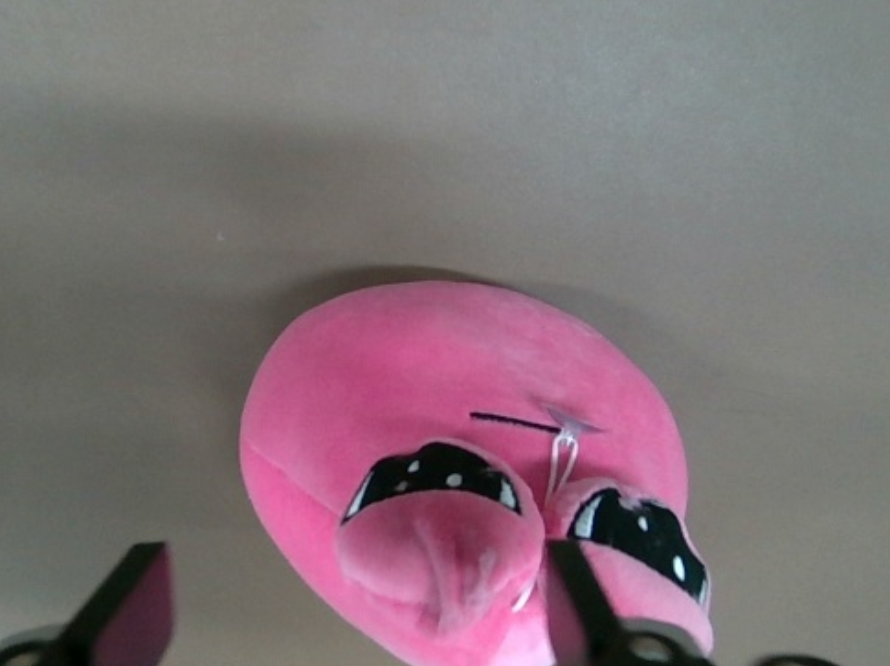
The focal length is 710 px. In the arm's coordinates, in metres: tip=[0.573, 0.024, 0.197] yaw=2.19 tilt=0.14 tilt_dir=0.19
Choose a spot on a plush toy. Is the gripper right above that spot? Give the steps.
Plush toy: at (439, 428)
Where the gripper would land: (374, 471)
Gap right in the image ≈ 0.019 m
Gap up in the image ≈ 0.001 m
Image right, in the arm's axes = (cos(yaw), sin(yaw)) = (cos(2.19), sin(2.19)) = (-0.580, 0.814)
Image up, in the arm's axes = (-sin(yaw), cos(yaw)) = (-0.814, -0.580)
Move = gap right × image right + gap up × image up = 0.019 × (-0.580, 0.814) + 0.001 × (-0.814, -0.580) = (-0.012, 0.015) m
Goal = tip + move = (0.573, 0.024) + (-0.012, 0.015) = (0.561, 0.039) m
Distance to move = √((-0.012)² + 0.015²) = 0.019 m
Lined up (within 0.02 m)? 0.019 < 0.02, so yes
